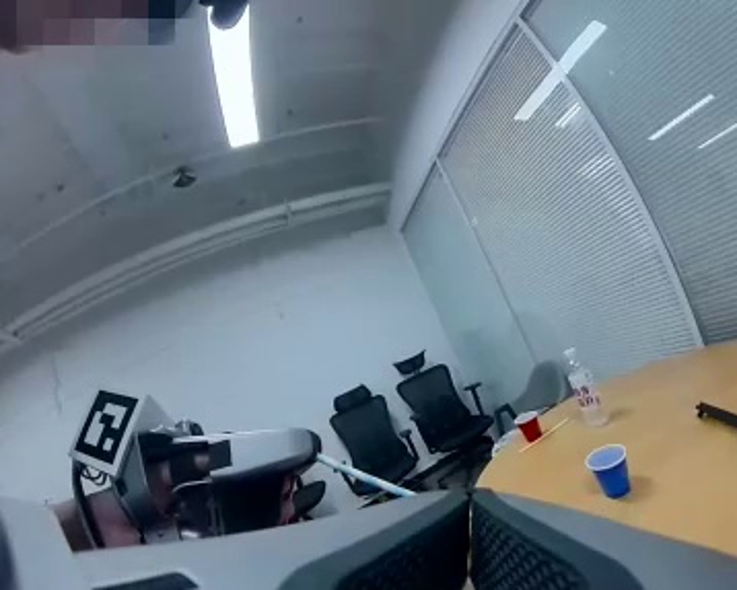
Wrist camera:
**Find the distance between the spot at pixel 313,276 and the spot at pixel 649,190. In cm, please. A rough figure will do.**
286 cm

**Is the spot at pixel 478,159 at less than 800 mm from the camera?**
no

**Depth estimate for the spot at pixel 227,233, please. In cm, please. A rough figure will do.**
277 cm

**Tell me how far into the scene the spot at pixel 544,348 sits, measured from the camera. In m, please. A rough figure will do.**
1.65 m

